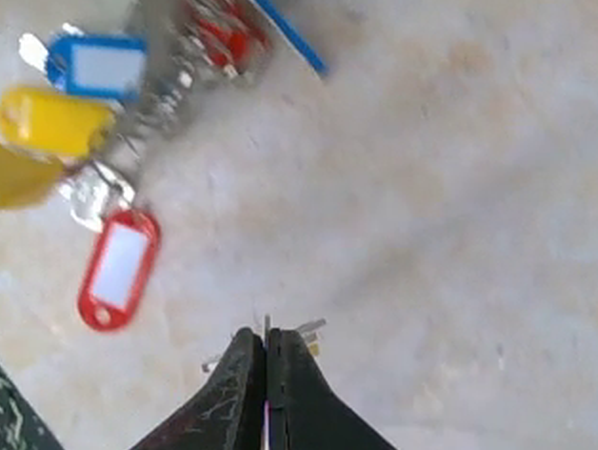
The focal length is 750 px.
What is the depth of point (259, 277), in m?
0.28
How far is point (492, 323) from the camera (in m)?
0.27
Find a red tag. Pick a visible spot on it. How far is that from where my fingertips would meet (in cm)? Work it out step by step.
Where the fingertips would meet: pixel (272, 340), depth ~ 14.9 cm
Red tag: pixel (124, 256), depth ~ 27.8 cm
Forward = object depth - fingertip depth = 27.8 - 14.9 = 12.9 cm
Right of the fingertips ~ -5.8 cm
Down from the fingertips ~ -1.4 cm
Straight-line distance = sqrt(forward**2 + right**2 + down**2) = sqrt(12.9**2 + (-5.8)**2 + (-1.4)**2) = 14.2 cm
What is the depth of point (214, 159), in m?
0.27
